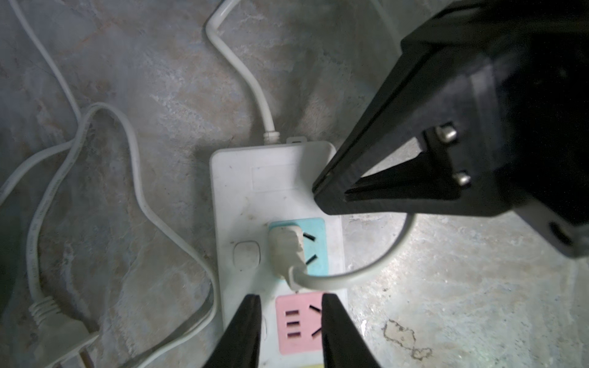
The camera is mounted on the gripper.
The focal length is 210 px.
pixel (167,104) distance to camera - 0.148 metres
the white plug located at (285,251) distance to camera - 0.108 metres
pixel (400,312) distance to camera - 0.160 metres
